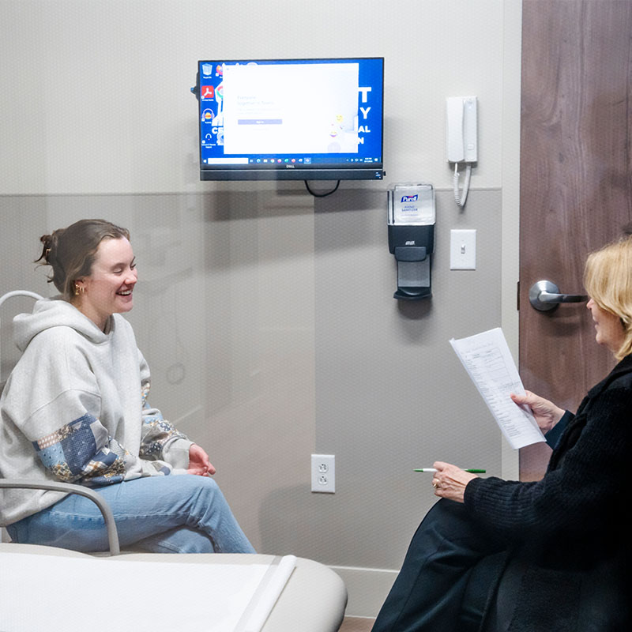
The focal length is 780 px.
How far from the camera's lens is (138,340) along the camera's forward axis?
2242 millimetres

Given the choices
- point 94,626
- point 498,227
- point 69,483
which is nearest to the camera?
point 94,626

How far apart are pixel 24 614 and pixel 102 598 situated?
13 cm

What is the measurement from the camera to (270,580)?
1387 mm

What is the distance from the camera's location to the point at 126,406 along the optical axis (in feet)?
5.92

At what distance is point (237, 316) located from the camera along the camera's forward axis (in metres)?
2.27

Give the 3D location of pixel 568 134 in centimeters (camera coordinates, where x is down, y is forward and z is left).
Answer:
(-48, 206, -67)

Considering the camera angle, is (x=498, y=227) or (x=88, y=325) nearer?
(x=88, y=325)

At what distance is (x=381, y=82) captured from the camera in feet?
6.70

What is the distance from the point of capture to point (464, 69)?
209 centimetres

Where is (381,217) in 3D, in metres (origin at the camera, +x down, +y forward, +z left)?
(-0.28, 2.19, -0.18)

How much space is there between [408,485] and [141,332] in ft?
2.93

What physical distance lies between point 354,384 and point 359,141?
27.2 inches

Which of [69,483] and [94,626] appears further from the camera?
[69,483]

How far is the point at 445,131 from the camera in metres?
2.12

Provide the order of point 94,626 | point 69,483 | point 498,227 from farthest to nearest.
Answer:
point 498,227 → point 69,483 → point 94,626

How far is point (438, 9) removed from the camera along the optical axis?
2.09 metres

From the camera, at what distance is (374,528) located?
7.54 ft

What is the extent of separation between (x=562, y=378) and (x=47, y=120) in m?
1.58

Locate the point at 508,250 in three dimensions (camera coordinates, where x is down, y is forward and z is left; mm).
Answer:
(-179, 2139, -529)

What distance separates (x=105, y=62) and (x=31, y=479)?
118 centimetres

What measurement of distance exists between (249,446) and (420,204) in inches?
34.2

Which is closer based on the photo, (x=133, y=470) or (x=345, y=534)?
(x=133, y=470)
